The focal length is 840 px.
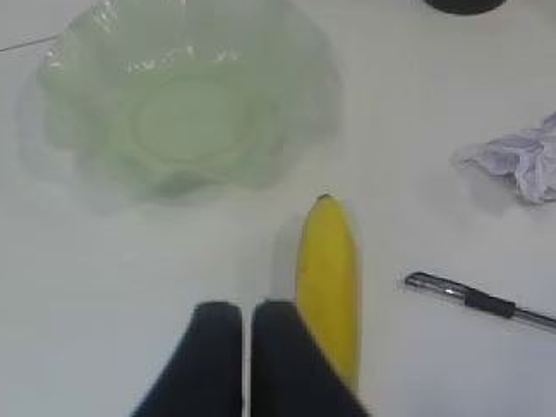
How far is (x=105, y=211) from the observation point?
0.609m

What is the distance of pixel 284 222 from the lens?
1.963ft

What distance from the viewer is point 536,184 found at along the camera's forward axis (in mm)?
564

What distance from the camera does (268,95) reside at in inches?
25.84

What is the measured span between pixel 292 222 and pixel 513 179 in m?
0.161

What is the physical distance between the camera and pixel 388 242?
585 millimetres

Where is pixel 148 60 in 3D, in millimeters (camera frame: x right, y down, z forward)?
(-106, -120, 679)

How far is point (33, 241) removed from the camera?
1.957ft

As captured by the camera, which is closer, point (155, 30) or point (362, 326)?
point (362, 326)

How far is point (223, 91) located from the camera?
2.202 feet

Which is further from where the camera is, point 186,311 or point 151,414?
point 186,311

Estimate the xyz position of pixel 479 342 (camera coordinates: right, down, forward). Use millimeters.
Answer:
(124, 82, 541)

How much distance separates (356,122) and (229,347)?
55.8 centimetres

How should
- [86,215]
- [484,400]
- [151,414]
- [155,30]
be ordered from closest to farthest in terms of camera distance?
[151,414] → [484,400] → [86,215] → [155,30]

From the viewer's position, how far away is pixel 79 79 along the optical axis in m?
0.640

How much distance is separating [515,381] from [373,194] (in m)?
0.158

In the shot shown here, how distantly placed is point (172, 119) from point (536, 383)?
1.052ft

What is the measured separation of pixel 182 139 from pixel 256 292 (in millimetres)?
145

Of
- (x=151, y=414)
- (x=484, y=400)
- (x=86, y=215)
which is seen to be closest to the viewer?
(x=151, y=414)

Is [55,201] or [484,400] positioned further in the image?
[55,201]

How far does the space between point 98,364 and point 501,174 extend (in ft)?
0.980

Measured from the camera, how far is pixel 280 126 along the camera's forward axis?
63.4 cm

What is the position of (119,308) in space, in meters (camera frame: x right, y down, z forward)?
(-0.105, 0.066, 0.563)
